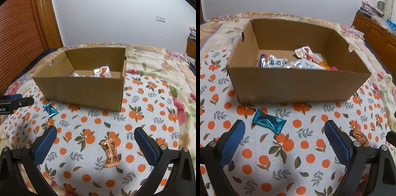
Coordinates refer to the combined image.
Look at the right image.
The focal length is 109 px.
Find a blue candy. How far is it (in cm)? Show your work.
Position in the image: (269, 121)
Endpoints: (254, 114), (282, 128)
Apparent size = √((282 - 254)² + (128 - 114)²) = 31 px
True size ≈ 6.6 cm
Distance from the camera = focal length · true size / apparent size = 109 · 6.6 / 31 = 23.2 cm
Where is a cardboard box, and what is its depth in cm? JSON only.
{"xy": [295, 87], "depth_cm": 20.9}
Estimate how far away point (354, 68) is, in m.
0.256
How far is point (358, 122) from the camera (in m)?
0.259
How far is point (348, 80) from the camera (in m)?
0.208
